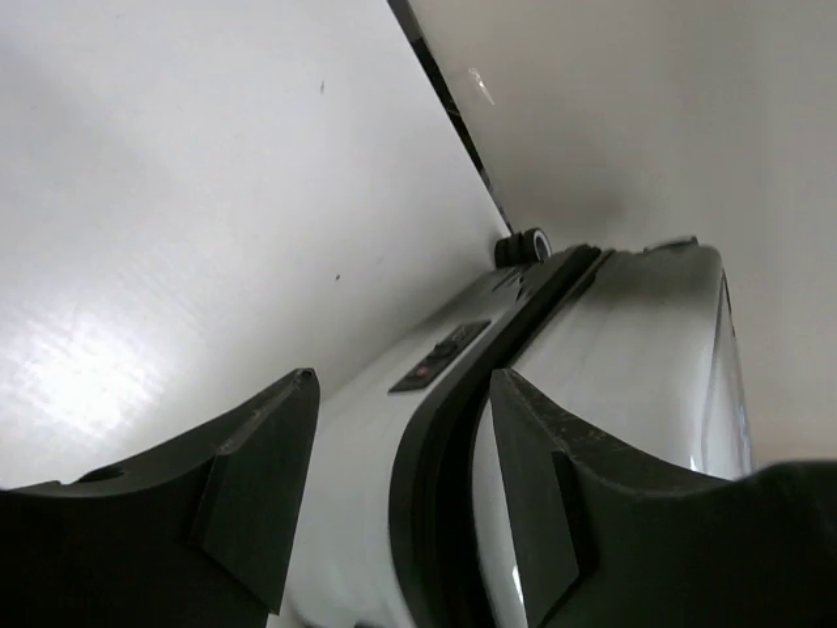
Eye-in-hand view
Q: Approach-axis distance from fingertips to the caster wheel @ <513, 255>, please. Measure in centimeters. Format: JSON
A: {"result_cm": 30.3}
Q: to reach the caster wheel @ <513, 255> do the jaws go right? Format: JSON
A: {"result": true}
